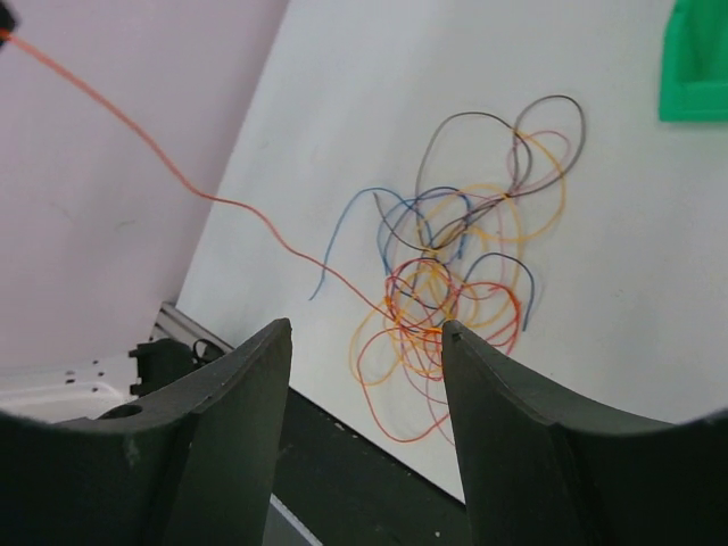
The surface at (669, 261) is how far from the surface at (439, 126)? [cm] roughly 28.5 cm
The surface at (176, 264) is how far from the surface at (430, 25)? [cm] roughly 62.1 cm
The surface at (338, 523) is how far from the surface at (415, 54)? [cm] roughly 57.0 cm
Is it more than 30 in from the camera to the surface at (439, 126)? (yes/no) no
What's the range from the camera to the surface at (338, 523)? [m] roughly 0.474 m
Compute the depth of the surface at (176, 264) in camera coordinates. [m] roughly 0.866 m
